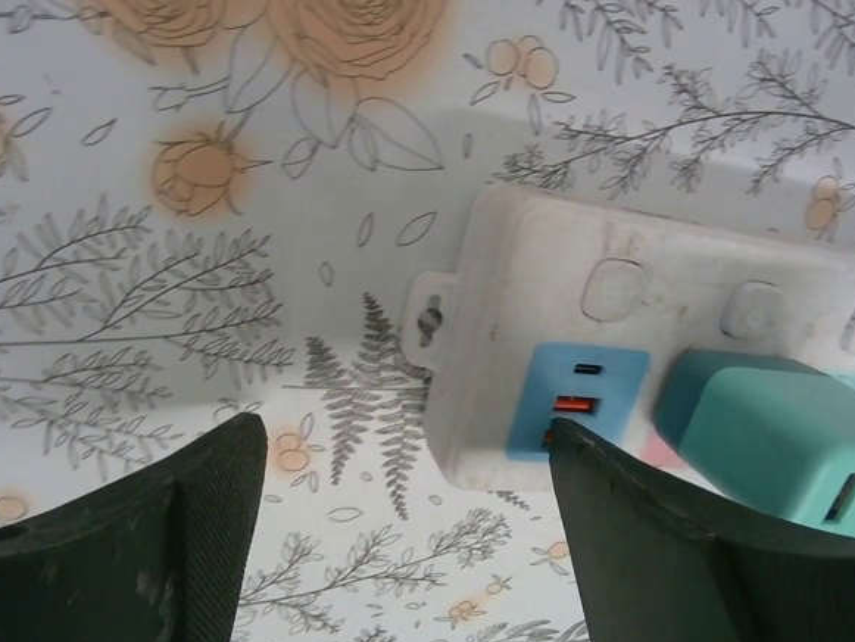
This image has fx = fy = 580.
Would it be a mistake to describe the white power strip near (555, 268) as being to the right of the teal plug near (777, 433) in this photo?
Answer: yes
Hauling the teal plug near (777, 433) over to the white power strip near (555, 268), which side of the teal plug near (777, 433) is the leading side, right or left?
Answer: left
